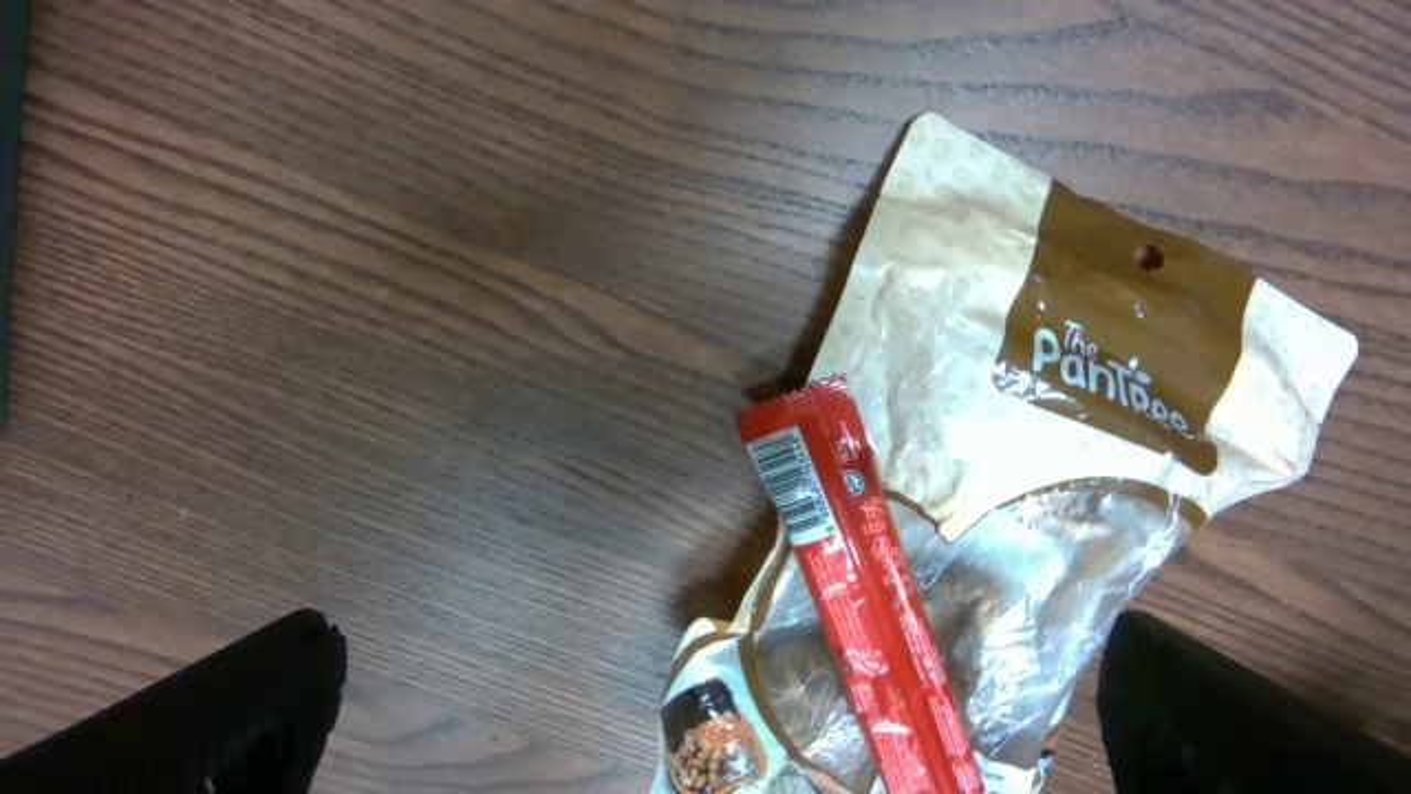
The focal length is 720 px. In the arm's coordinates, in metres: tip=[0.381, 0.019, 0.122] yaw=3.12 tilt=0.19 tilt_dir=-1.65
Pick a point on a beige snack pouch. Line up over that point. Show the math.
Beige snack pouch: at (1094, 378)
Going straight down, the gripper lands at: (700, 397)
Gap right in the picture: about 0.107 m
Gap up in the picture: about 0.012 m
Picture right, in the arm's axes = (cos(yaw), sin(yaw)) = (cos(3.12), sin(3.12)) = (-1.000, 0.022)
Picture up, in the arm's axes = (-sin(yaw), cos(yaw)) = (-0.022, -1.000)
Move = gap right * picture right + gap up * picture up = 0.107 * (-1.000, 0.022) + 0.012 * (-0.022, -1.000) = (-0.107, -0.010) m
Target = tip + move = (0.381, 0.019) + (-0.107, -0.010) = (0.274, 0.009) m
Length of the move = sqrt((-0.107)^2 + (-0.010)^2) = 0.107 m
Lined up before the move (within 0.02 m)? 0.107 >= 0.02, so no
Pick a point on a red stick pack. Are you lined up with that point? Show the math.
Red stick pack: at (801, 431)
Going straight down, the gripper lands at: (700, 397)
Gap right in the picture: about 0.029 m
Gap up in the picture: about -0.004 m
Picture right, in the arm's axes = (cos(yaw), sin(yaw)) = (cos(3.12), sin(3.12)) = (-1.000, 0.022)
Picture up, in the arm's axes = (-sin(yaw), cos(yaw)) = (-0.022, -1.000)
Move = gap right * picture right + gap up * picture up = 0.029 * (-1.000, 0.022) + (-0.004) * (-0.022, -1.000) = (-0.029, 0.005) m
Target = tip + move = (0.381, 0.019) + (-0.029, 0.005) = (0.352, 0.024) m
Length of the move = sqrt((-0.029)^2 + 0.005^2) = 0.029 m
Lined up (within 0.02 m)? 0.029 >= 0.02, so no
